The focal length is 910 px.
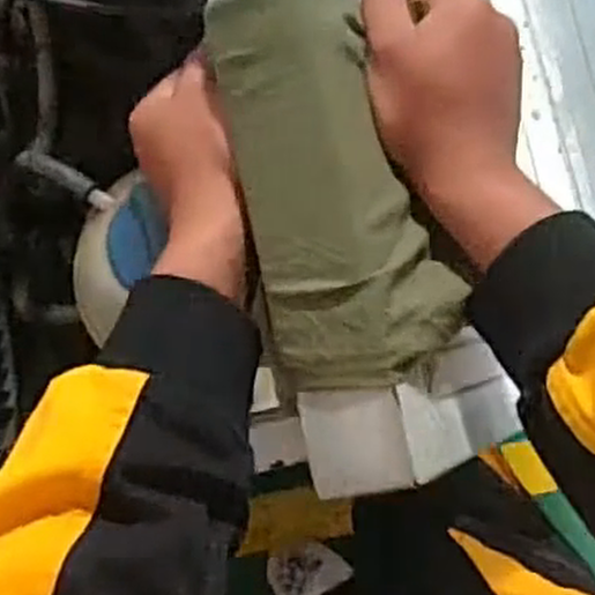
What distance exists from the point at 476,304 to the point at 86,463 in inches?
7.02

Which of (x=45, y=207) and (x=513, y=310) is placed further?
(x=45, y=207)

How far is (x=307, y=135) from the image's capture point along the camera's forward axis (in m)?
0.39

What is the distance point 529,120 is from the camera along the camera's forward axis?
604 mm

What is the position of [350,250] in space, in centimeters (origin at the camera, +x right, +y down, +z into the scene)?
(2.3, -2.1, 38.6)

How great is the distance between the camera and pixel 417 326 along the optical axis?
0.39 m

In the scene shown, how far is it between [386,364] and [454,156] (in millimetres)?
100

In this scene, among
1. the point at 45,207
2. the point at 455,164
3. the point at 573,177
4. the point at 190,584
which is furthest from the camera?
the point at 45,207

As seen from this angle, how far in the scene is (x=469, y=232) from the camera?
403mm

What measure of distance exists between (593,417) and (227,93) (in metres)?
0.21

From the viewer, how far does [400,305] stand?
15.35 inches

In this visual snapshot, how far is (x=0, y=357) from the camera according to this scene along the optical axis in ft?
2.28

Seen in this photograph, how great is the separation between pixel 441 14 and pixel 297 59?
0.08 meters

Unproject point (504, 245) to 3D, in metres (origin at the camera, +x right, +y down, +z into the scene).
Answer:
(0.090, -0.023, 0.396)

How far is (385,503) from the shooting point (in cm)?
66.1

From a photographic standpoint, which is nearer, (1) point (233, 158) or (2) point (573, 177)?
(1) point (233, 158)

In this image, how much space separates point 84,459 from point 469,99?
228 millimetres

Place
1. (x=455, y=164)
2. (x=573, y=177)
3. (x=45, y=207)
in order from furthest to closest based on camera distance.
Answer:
1. (x=45, y=207)
2. (x=573, y=177)
3. (x=455, y=164)

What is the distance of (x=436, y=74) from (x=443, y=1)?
0.04 m

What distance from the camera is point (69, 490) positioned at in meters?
0.35

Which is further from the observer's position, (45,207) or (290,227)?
(45,207)

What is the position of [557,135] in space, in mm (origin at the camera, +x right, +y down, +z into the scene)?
(175, -109, 605)

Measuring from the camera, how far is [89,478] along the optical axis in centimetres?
34.7
